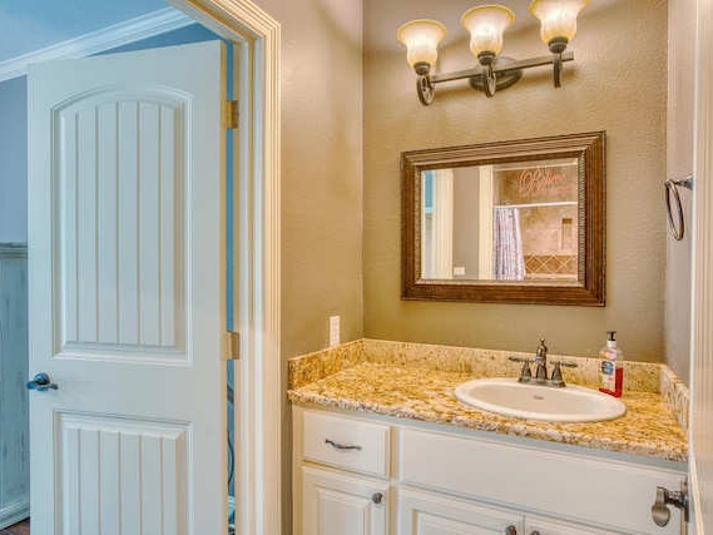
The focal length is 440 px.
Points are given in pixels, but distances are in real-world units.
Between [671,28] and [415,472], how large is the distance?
66.2 inches

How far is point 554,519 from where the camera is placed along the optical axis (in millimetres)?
1164

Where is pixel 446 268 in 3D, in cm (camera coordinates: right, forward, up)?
(38, 183, -1)

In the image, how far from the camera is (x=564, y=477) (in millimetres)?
1152

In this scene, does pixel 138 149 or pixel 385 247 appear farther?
pixel 385 247

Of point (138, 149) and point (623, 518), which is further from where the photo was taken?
point (138, 149)

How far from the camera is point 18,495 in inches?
94.0

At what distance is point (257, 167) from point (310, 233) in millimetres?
340

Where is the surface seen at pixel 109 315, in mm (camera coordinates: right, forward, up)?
(-844, 1513, -163)

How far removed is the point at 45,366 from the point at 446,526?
1474mm

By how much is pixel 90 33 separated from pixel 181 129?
1445mm

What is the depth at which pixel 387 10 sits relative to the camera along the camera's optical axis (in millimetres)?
1942

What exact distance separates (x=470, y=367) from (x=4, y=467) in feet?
8.10

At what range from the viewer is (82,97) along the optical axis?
1.55m

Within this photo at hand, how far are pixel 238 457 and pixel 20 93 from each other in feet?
8.99

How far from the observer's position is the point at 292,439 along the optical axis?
5.08ft

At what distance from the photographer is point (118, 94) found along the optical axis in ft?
4.96

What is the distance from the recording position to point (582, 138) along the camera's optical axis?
5.24 feet

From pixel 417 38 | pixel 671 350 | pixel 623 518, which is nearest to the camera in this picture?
pixel 623 518

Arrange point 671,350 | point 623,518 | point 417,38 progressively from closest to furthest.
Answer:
1. point 623,518
2. point 671,350
3. point 417,38

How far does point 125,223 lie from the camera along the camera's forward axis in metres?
1.50

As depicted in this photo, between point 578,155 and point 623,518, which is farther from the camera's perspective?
point 578,155

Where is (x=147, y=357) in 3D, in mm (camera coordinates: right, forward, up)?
(-706, 1490, -305)
